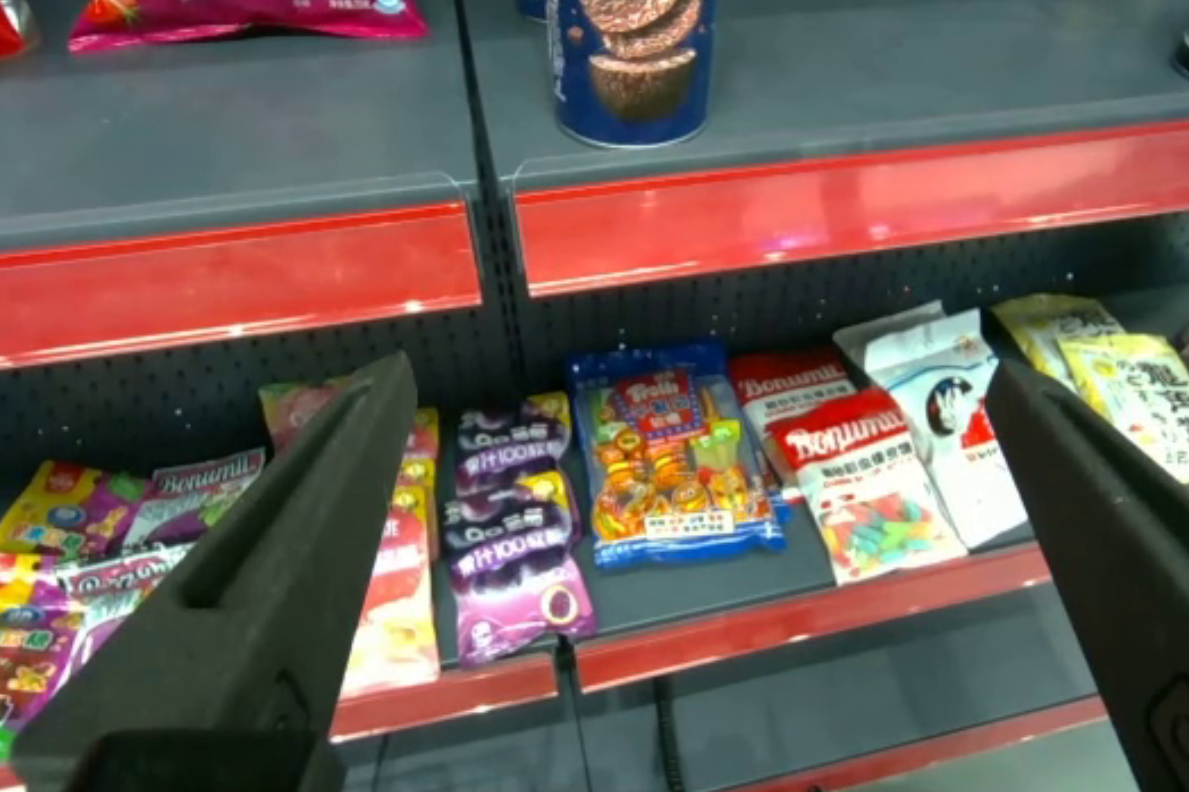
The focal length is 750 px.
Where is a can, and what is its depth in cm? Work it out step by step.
Position in the image: (629, 39)
Edges: (552, 71), (709, 71)
Size in pixels = 709 - 552 = 157 px
True size ≈ 6.2 cm
Distance from the camera = focal length · true size / size in pixels = 750 · 6.2 / 157 = 29.6 cm
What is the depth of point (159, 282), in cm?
26.8
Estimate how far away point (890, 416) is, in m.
0.702
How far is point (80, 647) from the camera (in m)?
0.608
